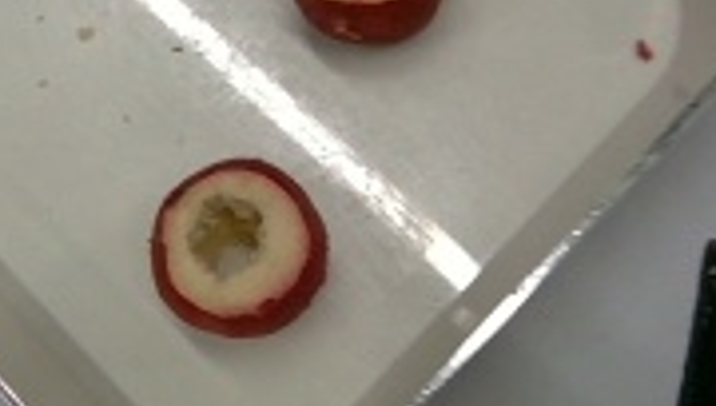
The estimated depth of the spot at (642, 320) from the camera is 16 cm.
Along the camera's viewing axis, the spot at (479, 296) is 15 cm out.
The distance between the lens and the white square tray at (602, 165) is 16 cm.
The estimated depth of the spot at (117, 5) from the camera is 18 cm.
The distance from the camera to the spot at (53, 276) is 16 cm.
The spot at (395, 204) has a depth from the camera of 16 cm.
